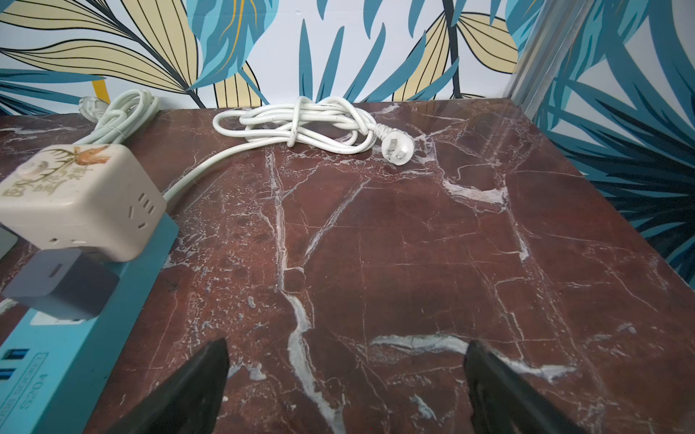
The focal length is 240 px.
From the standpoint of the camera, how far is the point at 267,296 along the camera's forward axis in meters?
0.193

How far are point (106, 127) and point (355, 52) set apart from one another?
0.348 metres

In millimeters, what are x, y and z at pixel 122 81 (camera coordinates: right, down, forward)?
(-346, -196, 384)

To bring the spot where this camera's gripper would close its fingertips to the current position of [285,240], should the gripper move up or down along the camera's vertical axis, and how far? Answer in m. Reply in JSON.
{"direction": "up", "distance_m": 0.028}

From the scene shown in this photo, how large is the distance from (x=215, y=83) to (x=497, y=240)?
0.443 m

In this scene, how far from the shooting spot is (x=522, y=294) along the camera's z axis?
190mm

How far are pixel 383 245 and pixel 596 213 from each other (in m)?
0.214

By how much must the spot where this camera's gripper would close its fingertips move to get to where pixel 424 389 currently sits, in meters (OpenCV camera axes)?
(0.051, 0.053, 0.059)

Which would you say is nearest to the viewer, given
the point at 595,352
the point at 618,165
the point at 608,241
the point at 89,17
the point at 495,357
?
the point at 495,357

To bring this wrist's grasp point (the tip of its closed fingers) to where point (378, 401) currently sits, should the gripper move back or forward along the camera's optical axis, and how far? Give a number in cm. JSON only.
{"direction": "forward", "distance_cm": 5.5}

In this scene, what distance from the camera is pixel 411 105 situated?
0.376 meters

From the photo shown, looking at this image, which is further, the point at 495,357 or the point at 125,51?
the point at 125,51

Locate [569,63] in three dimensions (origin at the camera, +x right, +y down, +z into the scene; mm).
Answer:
(321, -197, 343)

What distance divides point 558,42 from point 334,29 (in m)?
0.316

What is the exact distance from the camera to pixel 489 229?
22.9cm

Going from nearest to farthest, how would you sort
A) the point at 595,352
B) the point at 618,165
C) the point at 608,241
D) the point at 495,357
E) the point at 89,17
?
the point at 495,357
the point at 595,352
the point at 608,241
the point at 618,165
the point at 89,17

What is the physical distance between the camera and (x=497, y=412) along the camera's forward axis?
7.8 centimetres

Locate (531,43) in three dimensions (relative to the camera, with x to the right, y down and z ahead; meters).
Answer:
(0.283, -0.237, 0.363)

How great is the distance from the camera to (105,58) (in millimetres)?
362

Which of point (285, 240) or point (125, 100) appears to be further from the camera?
point (125, 100)

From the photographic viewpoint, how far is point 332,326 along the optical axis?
178 millimetres

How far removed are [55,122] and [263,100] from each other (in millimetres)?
307

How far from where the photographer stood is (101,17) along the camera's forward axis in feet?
1.083

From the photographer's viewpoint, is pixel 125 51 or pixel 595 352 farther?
pixel 125 51

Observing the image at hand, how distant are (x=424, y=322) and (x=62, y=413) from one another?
21.9cm

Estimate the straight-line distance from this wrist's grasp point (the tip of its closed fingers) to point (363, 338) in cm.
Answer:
8.5

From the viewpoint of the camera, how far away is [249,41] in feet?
1.168
